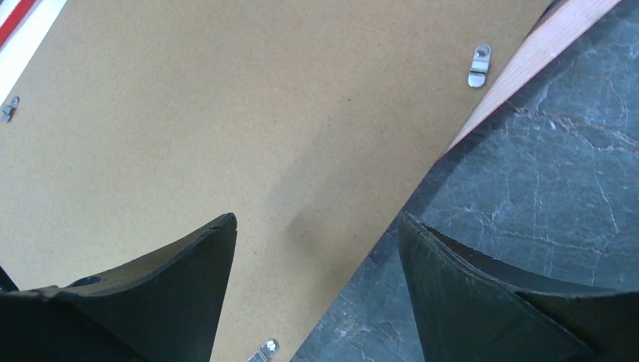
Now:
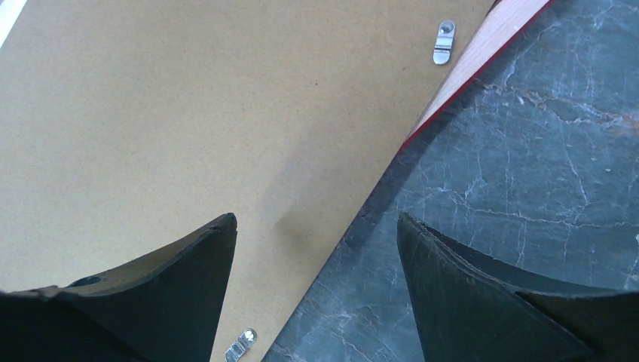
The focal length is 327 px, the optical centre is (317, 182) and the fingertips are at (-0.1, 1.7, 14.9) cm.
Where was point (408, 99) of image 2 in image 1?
[441, 120]
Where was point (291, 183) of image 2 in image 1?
[319, 197]
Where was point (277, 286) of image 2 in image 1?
[301, 297]
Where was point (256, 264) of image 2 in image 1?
[281, 274]
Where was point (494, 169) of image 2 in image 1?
[523, 192]
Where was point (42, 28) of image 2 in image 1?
[78, 32]
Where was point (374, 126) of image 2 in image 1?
[406, 144]
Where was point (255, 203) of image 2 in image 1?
[282, 214]
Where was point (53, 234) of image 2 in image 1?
[79, 233]
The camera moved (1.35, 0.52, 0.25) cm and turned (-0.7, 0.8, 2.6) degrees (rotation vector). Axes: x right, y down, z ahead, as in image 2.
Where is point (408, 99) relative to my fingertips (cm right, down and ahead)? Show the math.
In image 1: (441, 120)
Lens distortion: small
Corrected for the turn = (441, 120) rotated by (0.7, -0.8, -2.6) degrees = (433, 111)
Shift in x = 433 − 408 = 25 px
Pixels from centre = 433 − 317 = 116 px
Depth = (focal length × move right − pixels from centre × move ahead) ÷ shift = (327 × 1.35 − 116 × 0.25) ÷ 25 = (441.45 − 29) ÷ 25 = 412.45 ÷ 25 = 16.5 cm
Right of the camera = (x − centre x) × depth ÷ focal length = (408 − 317) × 16.5 ÷ 327 = 4.6 cm
Down from the camera = (y − centre y) × depth ÷ focal length = (99 − 182) × 16.5 ÷ 327 = -4.2 cm
Offset = (right, down, depth) − fingertips = (4.6, -4.2, 16.5) − (-0.1, 1.7, 14.9) = (4.7, -5.9, 1.6) cm
If I closed now, would that point be between the fingertips? no
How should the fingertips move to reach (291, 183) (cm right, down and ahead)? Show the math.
In image 1: (319, 197)
Lens distortion: small
Corrected for the turn = (319, 197) rotated by (0.7, -0.8, -2.6) degrees = (315, 193)
Shift in x = 315 − 291 = 24 px
Pixels from centre = 315 − 317 = -2 px
Depth = (focal length × move right − pixels from centre × move ahead) ÷ shift = (327 × 1.35 − (-2) × 0.25) ÷ 24 = (441.45 − (-0.5)) ÷ 24 = 441.95 ÷ 24 = 18.4 cm
Right of the camera = (x − centre x) × depth ÷ focal length = (291 − 317) × 18.4 ÷ 327 = -1.5 cm
Down from the camera = (y − centre y) × depth ÷ focal length = (183 − 182) × 18.4 ÷ 327 = 0.1 cm
Offset = (right, down, depth) − fingertips = (-1.5, 0.1, 18.4) − (-0.1, 1.7, 14.9) = (-1.4, -1.6, 3.5) cm
If I closed now, would that point be between the fingertips? no
